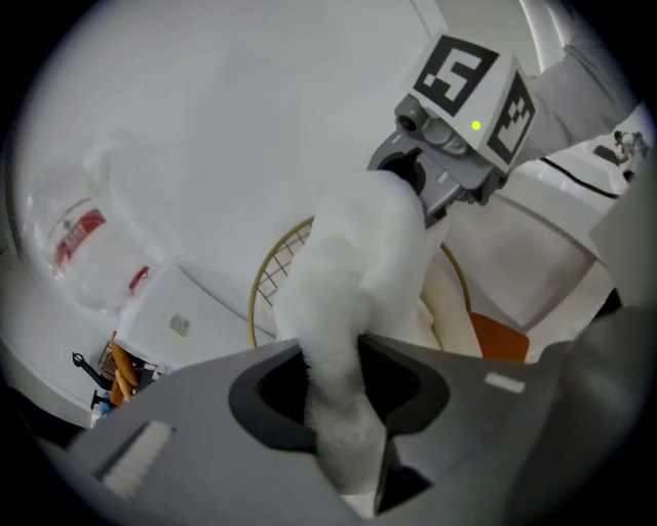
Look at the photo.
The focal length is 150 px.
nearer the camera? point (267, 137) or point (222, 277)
point (267, 137)
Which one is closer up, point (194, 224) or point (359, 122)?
point (359, 122)
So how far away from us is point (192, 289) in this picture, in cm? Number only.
40.9
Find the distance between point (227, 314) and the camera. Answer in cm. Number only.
52.1
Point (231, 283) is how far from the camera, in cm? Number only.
48.2
